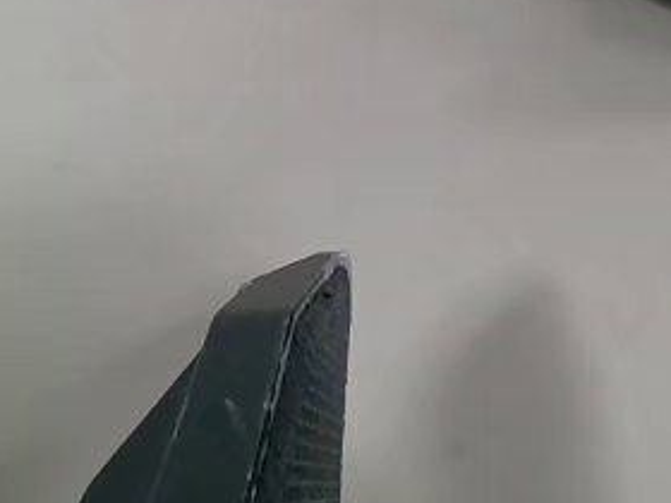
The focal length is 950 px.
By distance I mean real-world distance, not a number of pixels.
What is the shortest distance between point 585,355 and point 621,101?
4.4 centimetres

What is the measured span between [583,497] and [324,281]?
0.128 feet

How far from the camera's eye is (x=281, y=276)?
0.10 m

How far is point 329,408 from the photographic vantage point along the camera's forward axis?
103mm

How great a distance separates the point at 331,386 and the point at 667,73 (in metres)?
0.08

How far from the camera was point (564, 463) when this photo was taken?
0.367 ft

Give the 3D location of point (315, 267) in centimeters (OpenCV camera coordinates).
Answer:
(-0.2, 0.2, 11.0)

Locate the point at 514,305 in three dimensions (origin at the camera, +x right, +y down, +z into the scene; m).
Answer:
(0.024, 0.007, 0.124)

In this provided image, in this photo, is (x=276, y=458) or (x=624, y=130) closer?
(x=276, y=458)

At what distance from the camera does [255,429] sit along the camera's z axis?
70 millimetres

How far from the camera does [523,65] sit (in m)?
0.15

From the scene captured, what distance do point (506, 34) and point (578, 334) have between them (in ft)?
0.18

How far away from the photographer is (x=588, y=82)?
0.14m

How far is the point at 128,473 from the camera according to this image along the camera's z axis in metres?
0.07

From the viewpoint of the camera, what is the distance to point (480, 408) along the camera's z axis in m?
0.12

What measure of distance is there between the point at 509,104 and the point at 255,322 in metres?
0.07

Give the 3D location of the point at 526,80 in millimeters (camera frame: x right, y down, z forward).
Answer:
(30, -27, 145)

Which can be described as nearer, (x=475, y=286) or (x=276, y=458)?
(x=276, y=458)

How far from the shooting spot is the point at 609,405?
11.5 centimetres
